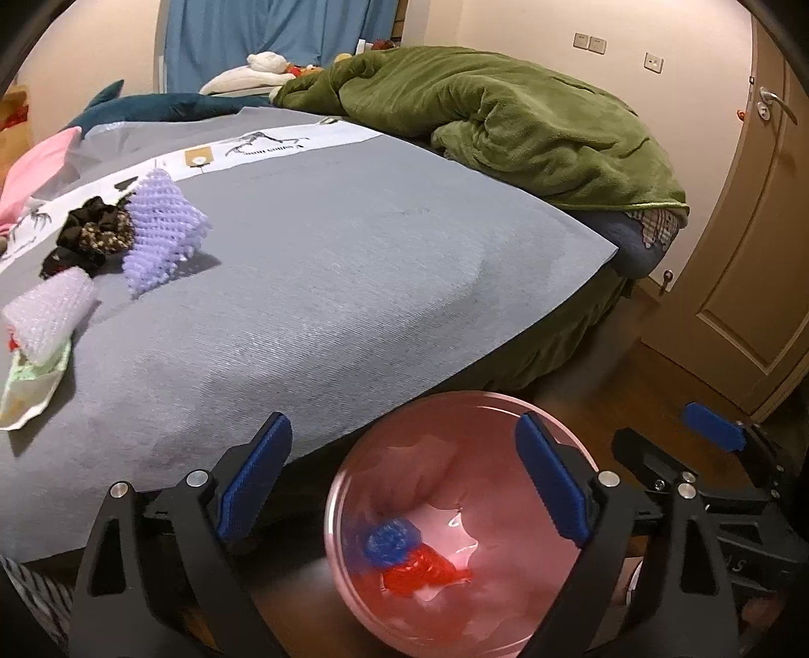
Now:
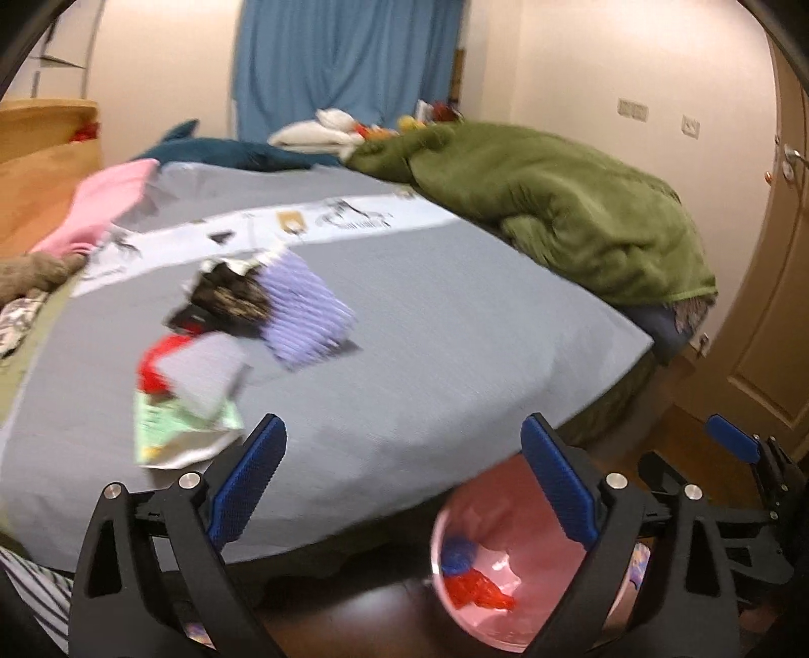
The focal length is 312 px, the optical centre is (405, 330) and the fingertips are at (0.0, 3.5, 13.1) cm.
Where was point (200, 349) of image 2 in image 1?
[46, 289]
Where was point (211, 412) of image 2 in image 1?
[44, 358]
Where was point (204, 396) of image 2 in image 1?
[37, 340]
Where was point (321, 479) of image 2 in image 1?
[145, 432]
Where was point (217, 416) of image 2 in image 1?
[54, 363]
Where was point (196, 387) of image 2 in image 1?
[32, 331]
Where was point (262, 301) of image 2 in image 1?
[126, 228]
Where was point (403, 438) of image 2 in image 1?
[242, 369]
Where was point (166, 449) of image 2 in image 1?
[15, 408]
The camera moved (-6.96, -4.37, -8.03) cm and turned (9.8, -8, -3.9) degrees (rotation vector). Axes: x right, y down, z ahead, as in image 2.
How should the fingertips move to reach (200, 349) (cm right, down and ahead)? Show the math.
In image 1: (46, 289)
Lens distortion: too large to triangulate
Depth by eye ≈ 22.6 cm
Right of the camera ≈ -17.6 cm
Down from the camera ≈ 1.7 cm
Offset = (right, down, depth) - fingertips = (-17.6, 1.7, 22.6) - (0.0, 3.5, 13.1) = (-17.6, -1.8, 9.5) cm
If I closed now, would that point be between the fingertips? no
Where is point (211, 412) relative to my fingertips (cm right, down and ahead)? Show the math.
In image 1: (44, 358)
Lens distortion: too large to triangulate
Depth by eye ≈ 19.7 cm
Right of the camera ≈ -14.8 cm
Down from the camera ≈ 6.3 cm
Offset = (right, down, depth) - fingertips = (-14.8, 6.3, 19.7) - (0.0, 3.5, 13.1) = (-14.8, 2.8, 6.6) cm
If I closed now, would that point be between the fingertips? no
